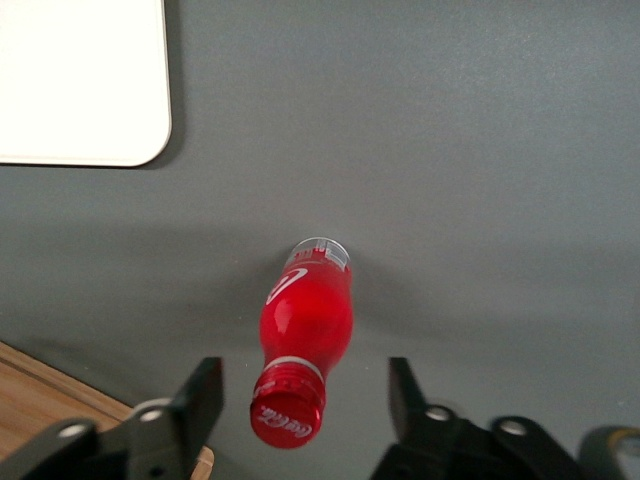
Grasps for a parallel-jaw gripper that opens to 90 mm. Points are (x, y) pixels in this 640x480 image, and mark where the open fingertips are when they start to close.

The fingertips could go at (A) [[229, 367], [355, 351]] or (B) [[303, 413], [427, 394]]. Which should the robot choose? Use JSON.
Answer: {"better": "A", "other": "finger_hits_object"}

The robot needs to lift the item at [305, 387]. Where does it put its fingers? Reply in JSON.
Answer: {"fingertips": [[237, 374], [348, 356]]}

